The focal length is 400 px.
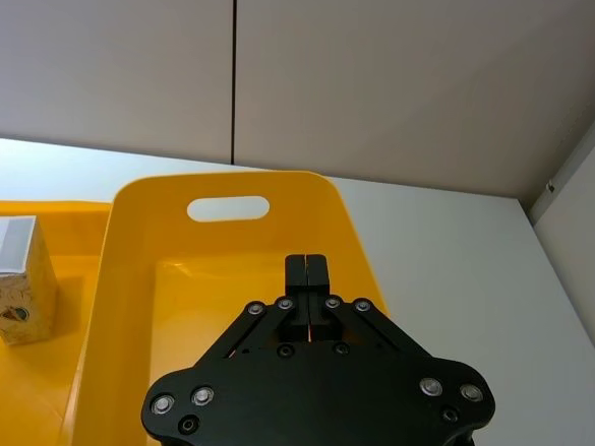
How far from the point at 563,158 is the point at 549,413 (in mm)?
343

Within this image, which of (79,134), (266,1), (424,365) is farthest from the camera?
(79,134)

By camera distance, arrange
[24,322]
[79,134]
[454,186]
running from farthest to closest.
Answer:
[454,186]
[79,134]
[24,322]

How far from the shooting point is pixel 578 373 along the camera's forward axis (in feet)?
1.393

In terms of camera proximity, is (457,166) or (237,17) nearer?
(237,17)

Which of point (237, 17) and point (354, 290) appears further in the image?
point (237, 17)

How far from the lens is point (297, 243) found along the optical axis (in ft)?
1.456

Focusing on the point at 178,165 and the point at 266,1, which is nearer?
the point at 266,1

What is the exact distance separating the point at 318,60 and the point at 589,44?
29.7cm

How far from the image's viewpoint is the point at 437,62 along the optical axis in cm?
44.8

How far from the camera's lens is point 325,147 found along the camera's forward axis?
1.772 ft

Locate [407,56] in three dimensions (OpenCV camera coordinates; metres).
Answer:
(0.123, -0.188, 0.443)

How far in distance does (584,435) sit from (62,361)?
1.577 feet

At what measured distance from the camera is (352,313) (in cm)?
14.8

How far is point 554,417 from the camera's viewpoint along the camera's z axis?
38.6 cm

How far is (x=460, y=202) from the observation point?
22.88 inches

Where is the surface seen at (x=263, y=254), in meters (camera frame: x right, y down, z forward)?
(-0.038, 0.035, 0.448)

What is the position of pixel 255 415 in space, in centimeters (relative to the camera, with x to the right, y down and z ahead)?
(-1.1, 4.9, 10.1)

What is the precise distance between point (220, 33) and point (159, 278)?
0.881 feet

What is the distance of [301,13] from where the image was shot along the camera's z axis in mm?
408

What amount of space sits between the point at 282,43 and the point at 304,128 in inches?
4.56

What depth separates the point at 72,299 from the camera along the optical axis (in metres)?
0.379

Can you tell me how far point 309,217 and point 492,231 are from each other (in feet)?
0.954
